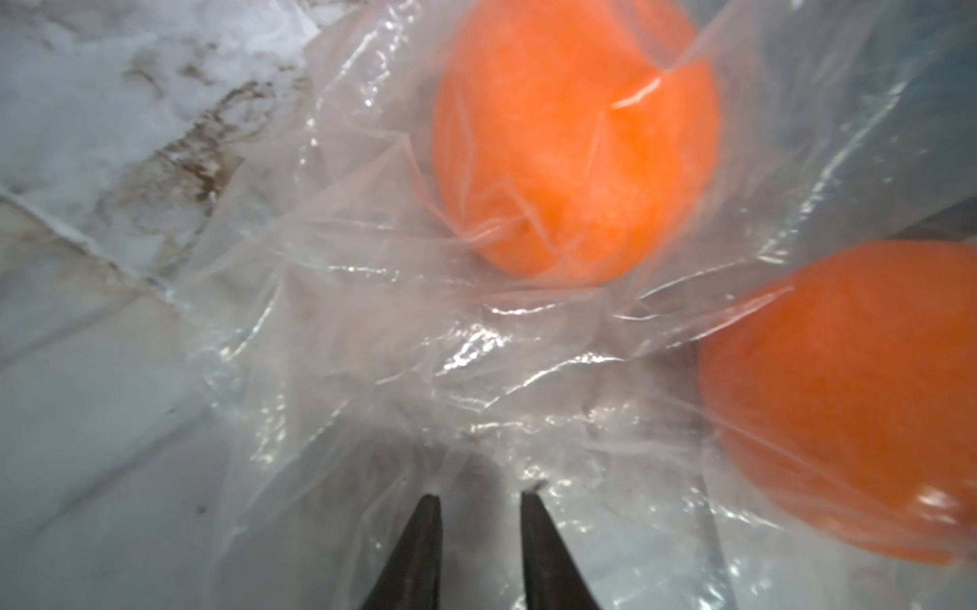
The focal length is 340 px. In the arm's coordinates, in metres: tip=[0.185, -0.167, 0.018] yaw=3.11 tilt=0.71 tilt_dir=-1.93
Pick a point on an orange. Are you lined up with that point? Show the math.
Orange: pixel (578, 136)
Where the gripper would land if lowered vertically: (478, 505)
Gap right in the image ≈ 0.009 m
Gap up in the image ≈ 0.080 m
Image right, in the arm's axes = (cos(yaw), sin(yaw)) = (cos(3.11), sin(3.11)) = (-1.000, 0.032)
Image up, in the arm's axes = (-sin(yaw), cos(yaw)) = (-0.032, -1.000)
Move = gap right * image right + gap up * image up = 0.009 * (-1.000, 0.032) + 0.080 * (-0.032, -1.000) = (-0.012, -0.080) m
Target = tip + move = (0.185, -0.167) + (-0.012, -0.080) = (0.173, -0.247) m
Length of the move = sqrt((-0.012)^2 + (-0.080)^2) = 0.081 m
Lined up (within 0.02 m)? 0.081 >= 0.02, so no
